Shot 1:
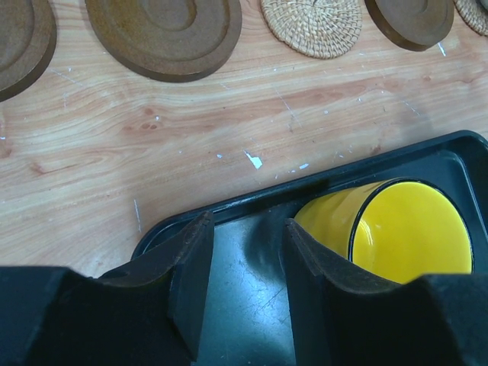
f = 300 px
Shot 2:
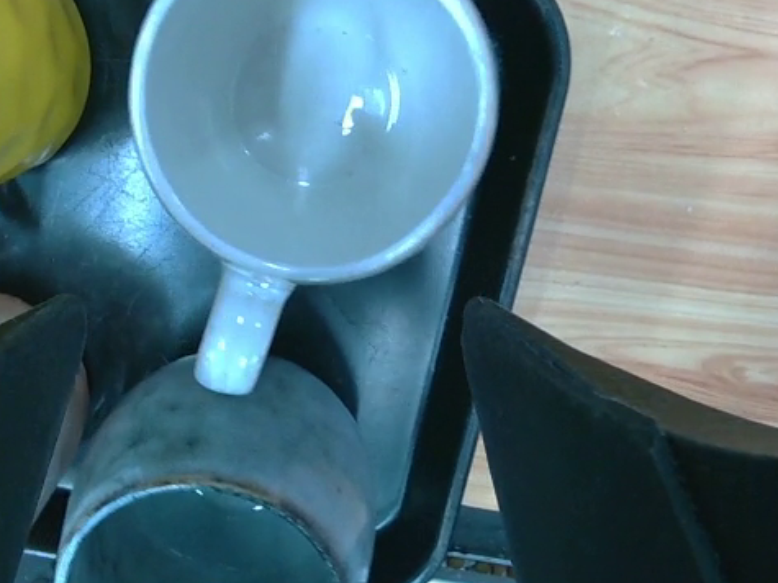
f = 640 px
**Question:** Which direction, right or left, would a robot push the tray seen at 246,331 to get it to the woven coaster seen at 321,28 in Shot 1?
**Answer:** Right

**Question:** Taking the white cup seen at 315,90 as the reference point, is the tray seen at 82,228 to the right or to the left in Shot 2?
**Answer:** Left

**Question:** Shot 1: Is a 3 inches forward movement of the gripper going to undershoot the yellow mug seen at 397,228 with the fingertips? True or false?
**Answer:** False

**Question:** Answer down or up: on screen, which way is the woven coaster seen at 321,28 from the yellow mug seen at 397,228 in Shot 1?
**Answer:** Up

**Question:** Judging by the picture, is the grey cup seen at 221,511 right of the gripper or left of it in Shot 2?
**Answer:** Left

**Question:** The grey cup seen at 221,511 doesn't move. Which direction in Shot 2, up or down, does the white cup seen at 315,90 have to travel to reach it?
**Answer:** Down

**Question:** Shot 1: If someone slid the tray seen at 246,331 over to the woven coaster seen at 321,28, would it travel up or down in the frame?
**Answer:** Up

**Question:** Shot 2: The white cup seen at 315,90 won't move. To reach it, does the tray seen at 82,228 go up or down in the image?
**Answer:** Up

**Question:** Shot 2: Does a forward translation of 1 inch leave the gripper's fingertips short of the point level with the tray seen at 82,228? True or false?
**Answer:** True

